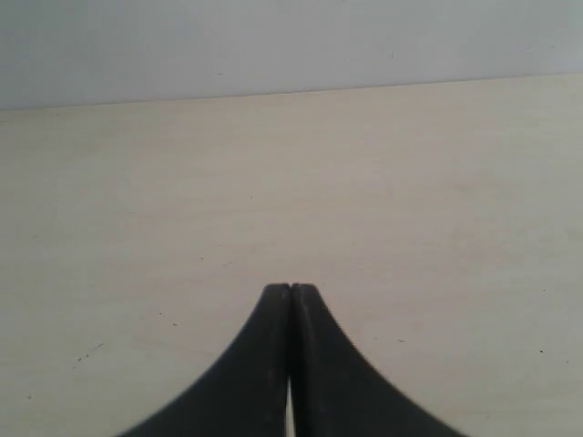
(1) Looking at this photo, what's the depth of the table seen at (410, 200)? Use mm. Number only.
Solution: 446
(2) Estimate the camera's range to the surface at (419, 384). Use mm. Number only.
Solution: 289
(3) If I'm looking through this camera, how far away is the surface at (359, 247)? Use mm. Number only.
Solution: 394
(4) Need the closer of the surface at (248, 164) and the surface at (307, 15) to the camera.
Solution: surface at (248, 164)
(5) How far off is the surface at (495, 46) from whoever took this picture? Use mm. Number only.
Solution: 661
(6) How far from the camera would you say the surface at (490, 320) is? Use mm. Number only.
Solution: 327
